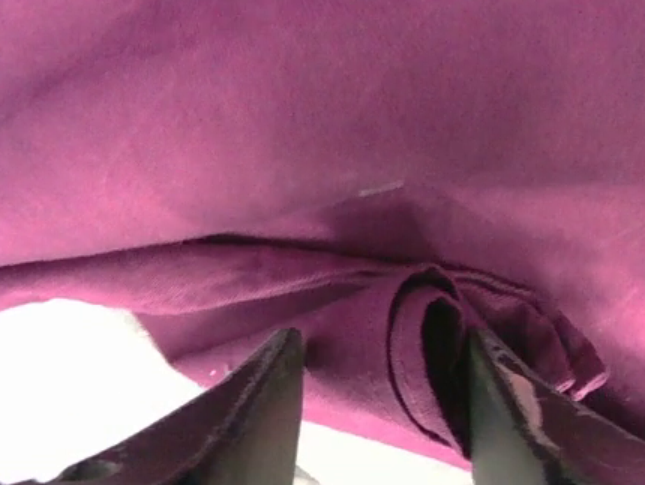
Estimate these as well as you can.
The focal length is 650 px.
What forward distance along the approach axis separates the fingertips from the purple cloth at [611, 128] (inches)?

0.2 in

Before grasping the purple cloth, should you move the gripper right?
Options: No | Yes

Yes

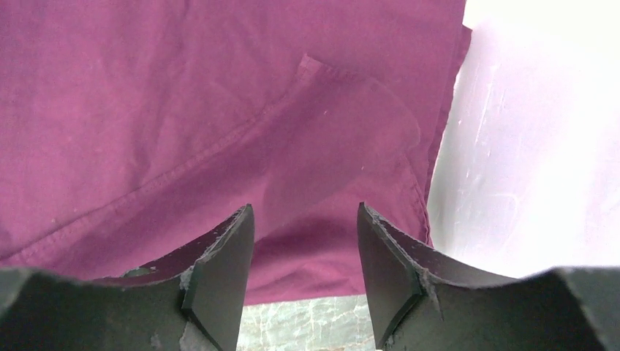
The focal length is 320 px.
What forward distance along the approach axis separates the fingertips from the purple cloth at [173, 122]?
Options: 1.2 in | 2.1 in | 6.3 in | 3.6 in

3.6 in

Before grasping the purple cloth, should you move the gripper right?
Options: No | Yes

No

